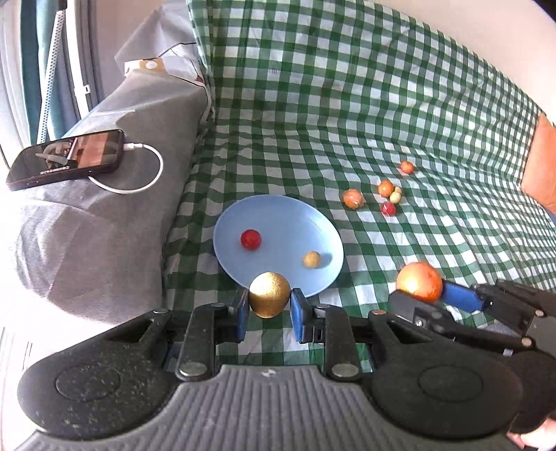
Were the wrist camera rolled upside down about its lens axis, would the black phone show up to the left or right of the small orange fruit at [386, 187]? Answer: right
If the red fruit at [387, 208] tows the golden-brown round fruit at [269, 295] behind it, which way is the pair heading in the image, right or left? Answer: right
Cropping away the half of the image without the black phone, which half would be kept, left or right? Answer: left
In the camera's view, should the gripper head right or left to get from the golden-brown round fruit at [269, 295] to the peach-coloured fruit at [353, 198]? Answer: right
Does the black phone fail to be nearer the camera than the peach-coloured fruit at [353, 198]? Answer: no
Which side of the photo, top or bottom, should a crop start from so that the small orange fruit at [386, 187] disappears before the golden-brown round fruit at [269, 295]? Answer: top
